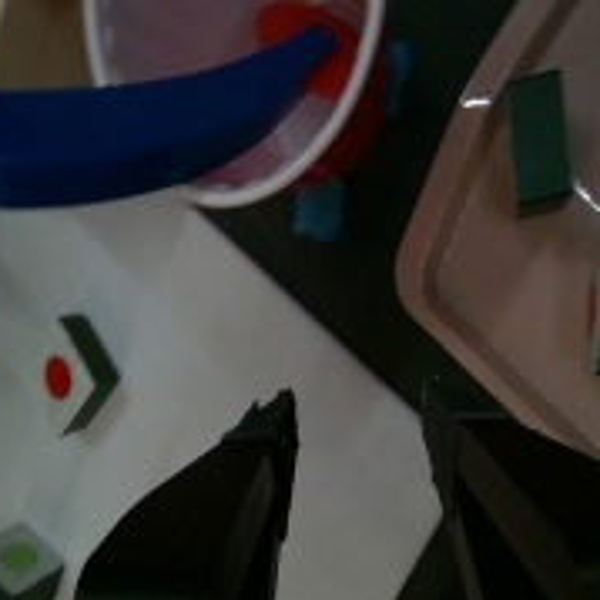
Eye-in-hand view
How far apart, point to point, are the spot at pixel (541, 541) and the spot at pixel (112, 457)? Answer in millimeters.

approx 273 millimeters

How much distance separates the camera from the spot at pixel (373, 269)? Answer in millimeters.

It's roughly 252 millimeters from the lens.

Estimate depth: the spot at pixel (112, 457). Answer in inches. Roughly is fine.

Roughly 12 inches.

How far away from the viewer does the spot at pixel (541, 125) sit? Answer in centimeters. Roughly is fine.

It's about 19 centimeters away.

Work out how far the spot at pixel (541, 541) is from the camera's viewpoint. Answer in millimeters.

I'd estimate 76 millimeters.

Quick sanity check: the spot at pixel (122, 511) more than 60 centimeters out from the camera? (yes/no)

No

